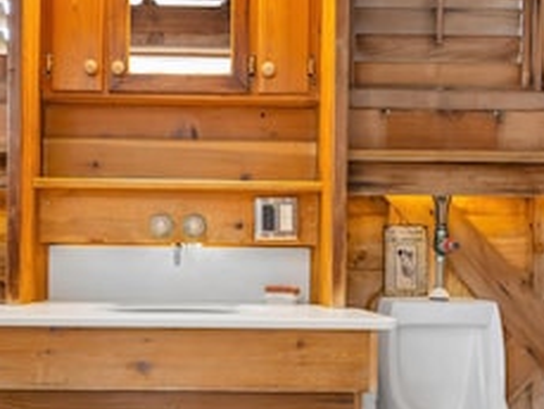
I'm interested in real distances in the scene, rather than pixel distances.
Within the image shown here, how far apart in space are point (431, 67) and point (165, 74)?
994 mm

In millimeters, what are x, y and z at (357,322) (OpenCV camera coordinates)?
(220, 318, 1785)

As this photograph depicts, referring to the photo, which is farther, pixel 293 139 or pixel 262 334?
pixel 293 139

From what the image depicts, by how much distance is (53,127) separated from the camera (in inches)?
94.2

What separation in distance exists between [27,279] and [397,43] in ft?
5.22

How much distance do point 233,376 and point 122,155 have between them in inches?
40.1

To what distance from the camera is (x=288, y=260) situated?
2.42 meters

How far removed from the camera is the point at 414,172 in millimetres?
2413

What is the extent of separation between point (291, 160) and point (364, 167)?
268 mm

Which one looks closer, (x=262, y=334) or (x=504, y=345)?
(x=262, y=334)

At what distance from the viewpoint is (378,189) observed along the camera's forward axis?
238cm

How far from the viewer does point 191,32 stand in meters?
2.34

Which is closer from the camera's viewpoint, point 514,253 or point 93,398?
point 93,398

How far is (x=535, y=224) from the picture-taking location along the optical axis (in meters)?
2.58

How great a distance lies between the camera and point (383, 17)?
259 cm

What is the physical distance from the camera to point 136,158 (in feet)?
7.91

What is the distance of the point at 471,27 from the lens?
2.63 meters

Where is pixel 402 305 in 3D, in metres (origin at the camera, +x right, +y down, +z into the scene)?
(0.42, 0.34, 2.26)

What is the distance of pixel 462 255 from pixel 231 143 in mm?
937

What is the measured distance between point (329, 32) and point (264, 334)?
110 centimetres

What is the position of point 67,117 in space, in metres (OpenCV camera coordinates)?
(-0.76, -0.31, 2.40)
